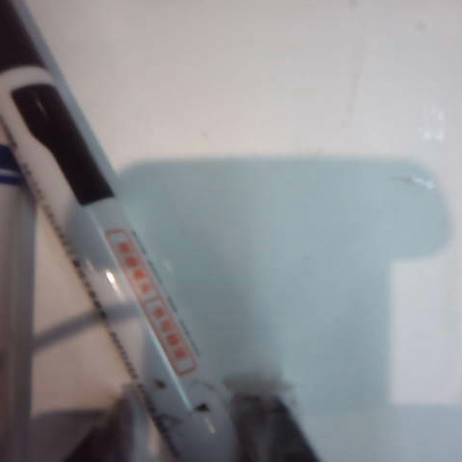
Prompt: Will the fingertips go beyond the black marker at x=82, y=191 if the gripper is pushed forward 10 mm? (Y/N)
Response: N

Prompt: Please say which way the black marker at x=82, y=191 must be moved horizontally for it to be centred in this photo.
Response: right

